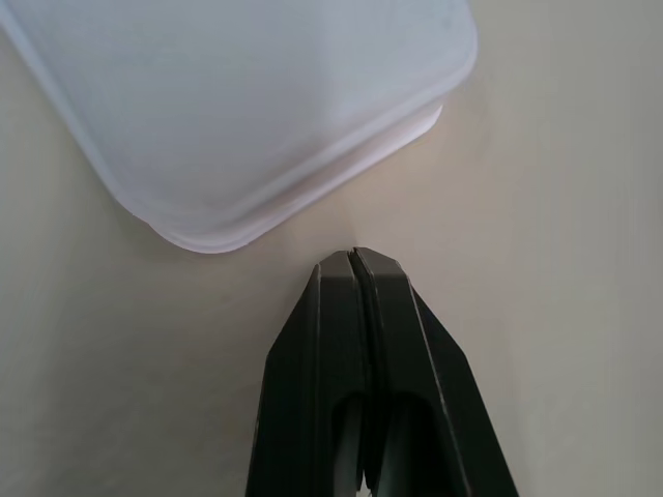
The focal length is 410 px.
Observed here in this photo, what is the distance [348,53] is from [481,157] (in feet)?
0.155

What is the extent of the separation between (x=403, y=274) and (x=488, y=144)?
0.061 meters

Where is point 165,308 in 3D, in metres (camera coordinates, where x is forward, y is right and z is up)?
(0.089, -0.035, -0.013)

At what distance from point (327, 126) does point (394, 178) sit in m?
0.025

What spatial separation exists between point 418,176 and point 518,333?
48 millimetres

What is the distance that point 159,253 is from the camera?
0.089 meters

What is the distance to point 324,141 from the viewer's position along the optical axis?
0.299 feet

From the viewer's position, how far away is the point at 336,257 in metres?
0.078

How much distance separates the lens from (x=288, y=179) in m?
0.090

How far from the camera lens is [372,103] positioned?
0.095 metres

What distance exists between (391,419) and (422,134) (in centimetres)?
7.6

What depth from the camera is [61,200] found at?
0.086m

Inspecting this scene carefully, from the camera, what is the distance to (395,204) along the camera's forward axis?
0.346ft

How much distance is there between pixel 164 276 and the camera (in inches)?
3.51

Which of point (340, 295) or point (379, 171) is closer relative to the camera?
point (340, 295)

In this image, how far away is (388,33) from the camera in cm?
9.5

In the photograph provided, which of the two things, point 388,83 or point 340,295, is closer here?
point 340,295

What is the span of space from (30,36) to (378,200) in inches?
3.20

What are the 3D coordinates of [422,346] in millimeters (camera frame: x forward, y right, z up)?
(62, 15, -15)

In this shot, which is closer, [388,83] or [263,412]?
[263,412]

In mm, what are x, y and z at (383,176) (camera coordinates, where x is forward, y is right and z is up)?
(105, 15, 18)
